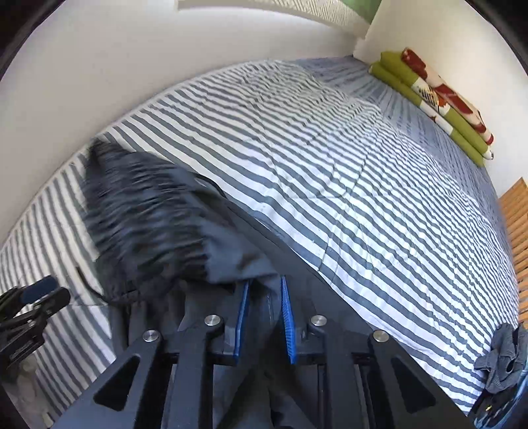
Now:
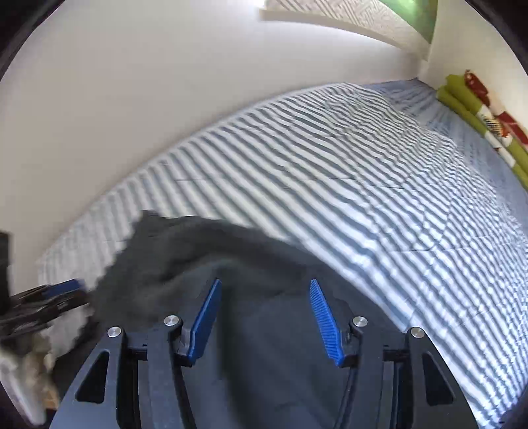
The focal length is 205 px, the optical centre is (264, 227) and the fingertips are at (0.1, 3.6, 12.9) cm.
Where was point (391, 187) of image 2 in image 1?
[298, 144]
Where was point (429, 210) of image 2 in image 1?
[340, 162]
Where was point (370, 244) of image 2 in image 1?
[270, 192]
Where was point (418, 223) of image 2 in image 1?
[326, 173]
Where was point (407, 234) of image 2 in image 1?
[313, 183]
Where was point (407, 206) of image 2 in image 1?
[314, 159]
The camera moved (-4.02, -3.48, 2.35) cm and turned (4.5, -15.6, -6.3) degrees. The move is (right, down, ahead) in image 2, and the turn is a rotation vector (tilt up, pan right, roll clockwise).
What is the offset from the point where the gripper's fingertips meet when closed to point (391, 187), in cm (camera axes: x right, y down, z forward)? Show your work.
In image 1: (298, 144)
Lens distortion: too large to triangulate
Depth by eye ≈ 24.2 cm
Right of the camera ≈ 17.6 cm
Down from the camera ≈ -5.6 cm
Offset = (right, down, depth) - fingertips = (17.6, -5.6, 24.2) - (0.1, 3.6, 12.9) = (17.5, -9.2, 11.3) cm
Is that point where the fingertips would close? no
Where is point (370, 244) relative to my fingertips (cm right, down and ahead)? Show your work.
In image 1: (270, 192)
Lens distortion: too large to triangulate
Depth by eye ≈ 20.1 cm
Right of the camera ≈ 11.5 cm
Down from the camera ≈ 1.8 cm
Offset = (right, down, depth) - fingertips = (11.5, 1.8, 20.1) - (0.1, 3.6, 12.9) = (11.4, -1.8, 7.2) cm
Is that point where the fingertips would close? no
